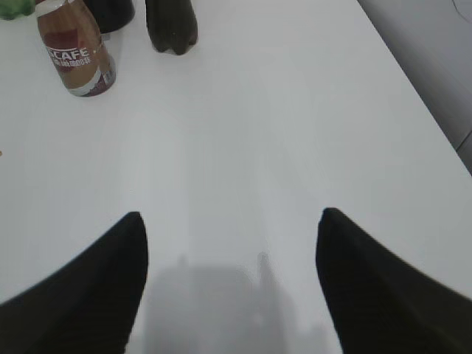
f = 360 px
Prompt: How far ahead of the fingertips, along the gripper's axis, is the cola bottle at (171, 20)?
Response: ~0.312 m

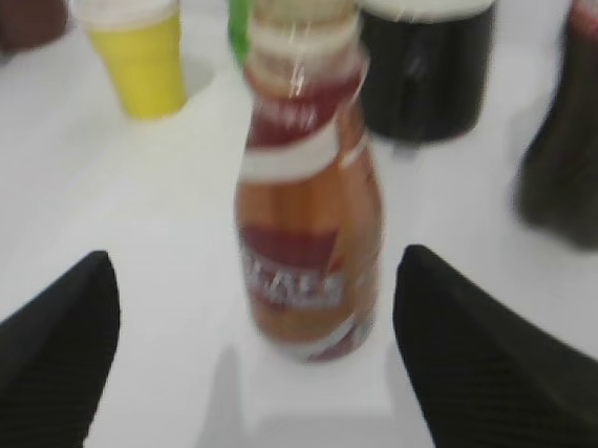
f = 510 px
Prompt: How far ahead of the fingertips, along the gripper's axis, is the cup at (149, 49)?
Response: ~0.287 m

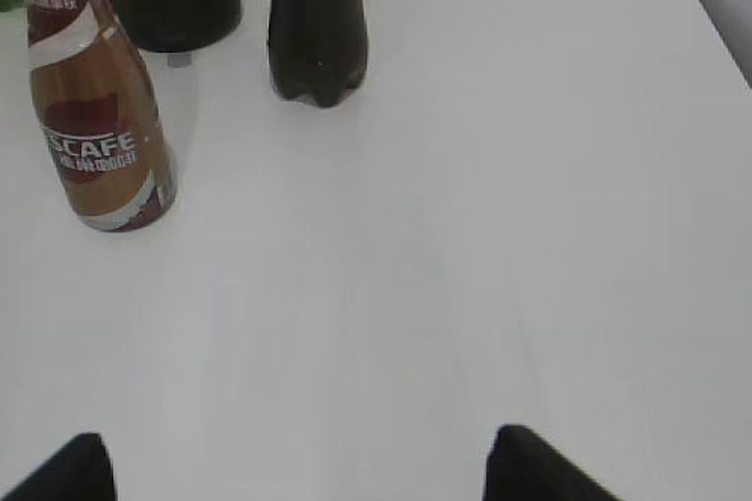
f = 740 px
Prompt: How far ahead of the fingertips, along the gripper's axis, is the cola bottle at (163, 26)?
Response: ~0.390 m

